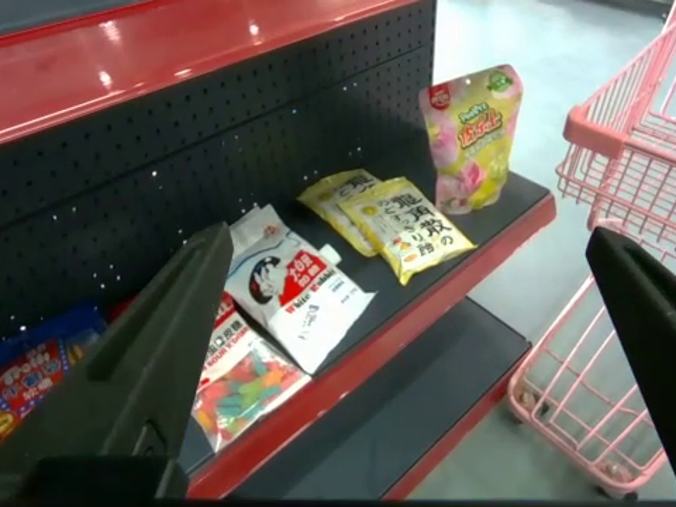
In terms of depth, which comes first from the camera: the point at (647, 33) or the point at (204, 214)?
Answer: the point at (204, 214)
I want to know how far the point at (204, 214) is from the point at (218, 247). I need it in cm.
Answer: approx. 55.5 cm
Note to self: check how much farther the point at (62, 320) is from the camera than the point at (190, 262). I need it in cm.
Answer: approx. 46.0 cm
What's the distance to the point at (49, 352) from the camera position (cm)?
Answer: approx. 53.7 cm
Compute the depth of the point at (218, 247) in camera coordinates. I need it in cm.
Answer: approx. 12.1 cm
